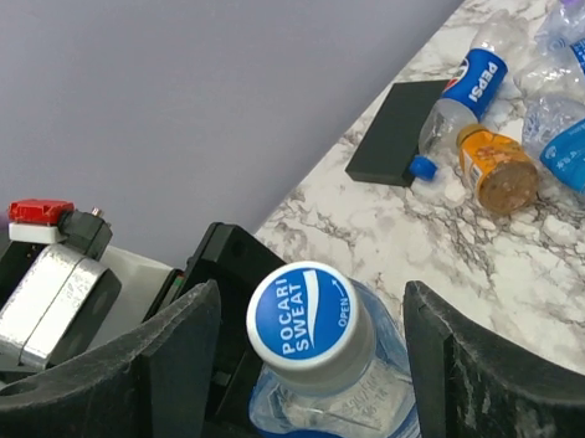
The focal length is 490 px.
distance from camera to the Pepsi bottle at (475,82) (inches): 22.2
camera range to the spot at pixel (553,214) (inches): 18.3
the spot at pixel (185,155) range from camera (inches): 28.4
more distant: the spot at pixel (333,254) or the spot at pixel (213,142): spot at pixel (213,142)
